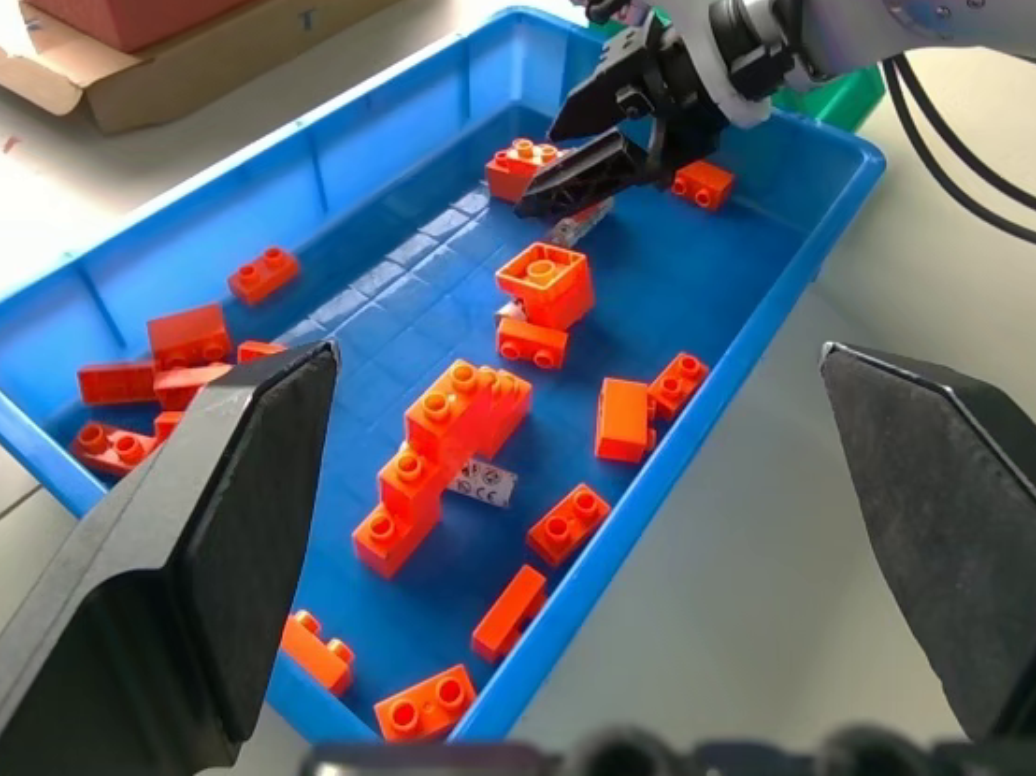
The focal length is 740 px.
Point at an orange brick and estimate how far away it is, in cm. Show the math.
Position in the image: (582, 513)
Edges: (538, 554), (597, 495)
Apparent size = √((597 - 538)² + (554 - 495)²) = 83 px
Real size ≈ 3.0 cm
Distance from the camera = focal length · real size / apparent size = 740 · 3.0 / 83 = 26.7 cm
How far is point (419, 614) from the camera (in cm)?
25.0
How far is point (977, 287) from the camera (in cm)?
37.4
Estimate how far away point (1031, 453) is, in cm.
6.6
